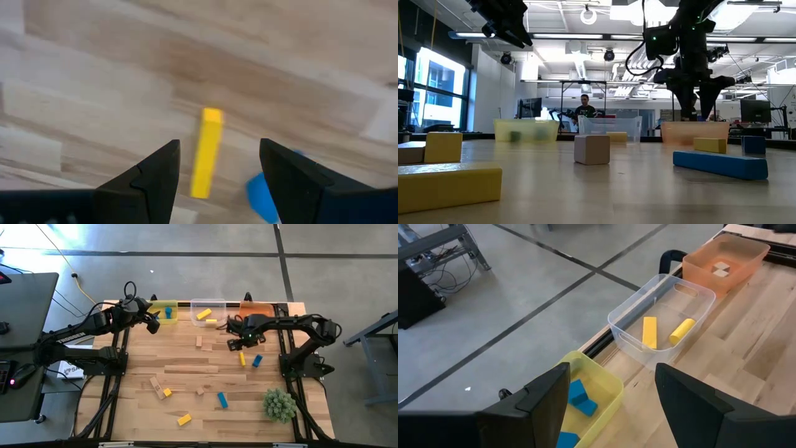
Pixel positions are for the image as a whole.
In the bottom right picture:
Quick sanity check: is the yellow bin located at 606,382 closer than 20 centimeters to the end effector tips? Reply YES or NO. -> NO
